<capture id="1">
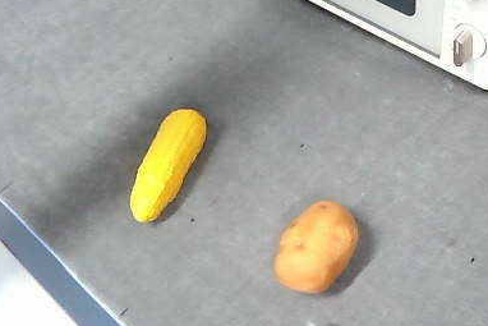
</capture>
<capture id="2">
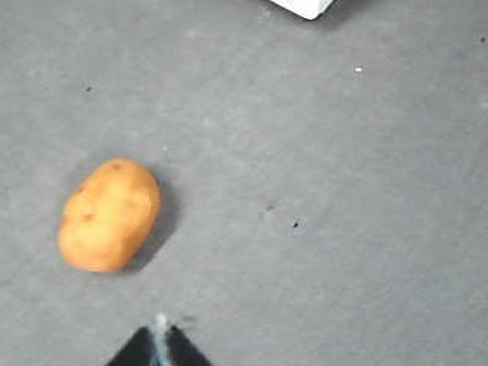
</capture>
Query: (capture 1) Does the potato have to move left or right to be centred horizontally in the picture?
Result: left
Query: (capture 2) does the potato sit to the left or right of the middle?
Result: left
